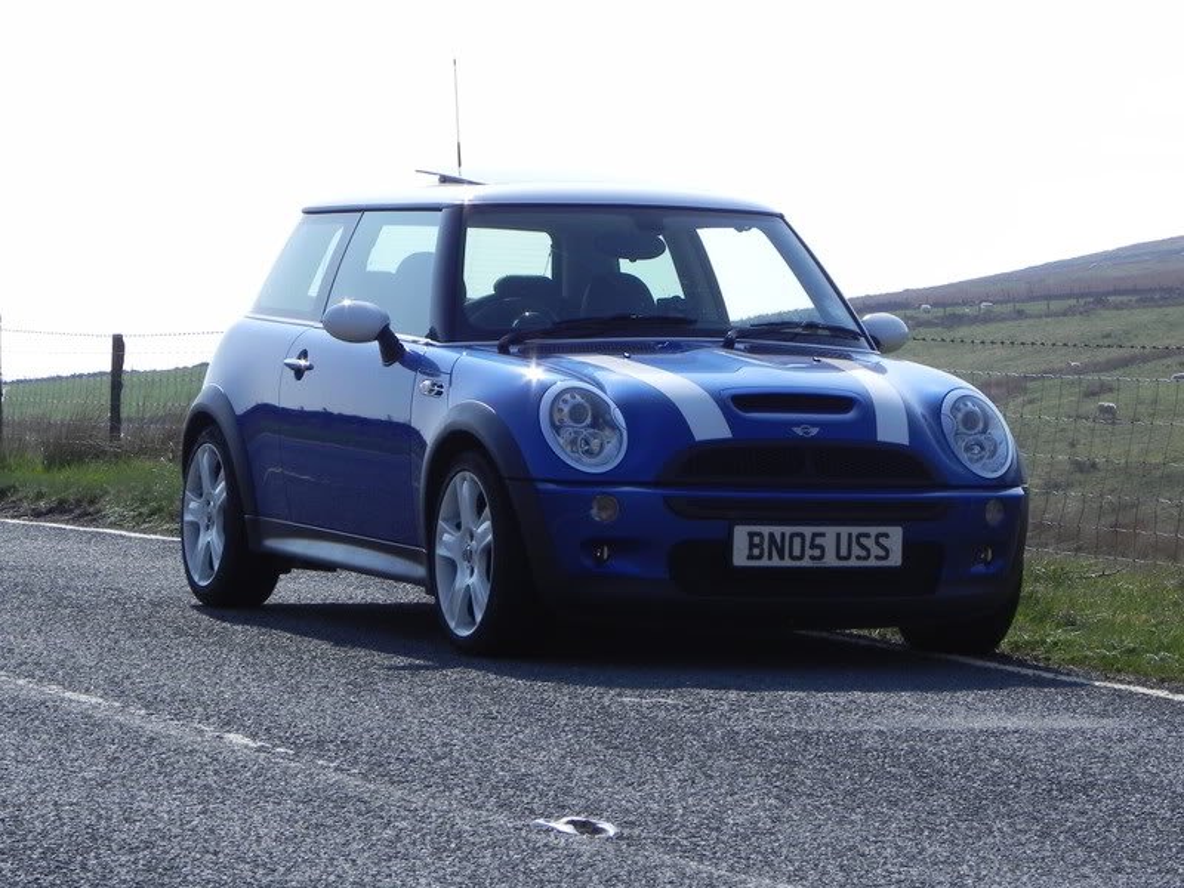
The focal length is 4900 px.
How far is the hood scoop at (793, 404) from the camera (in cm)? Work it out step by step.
Edges: (731, 403), (856, 404)
Physical size ≈ 35.4 cm
Apparent size = √((856 − 731)² + (404 − 403)²) = 125 px
Distance = focal length × physical size / apparent size = 4900 × 35.4 / 125 = 1387.7 cm
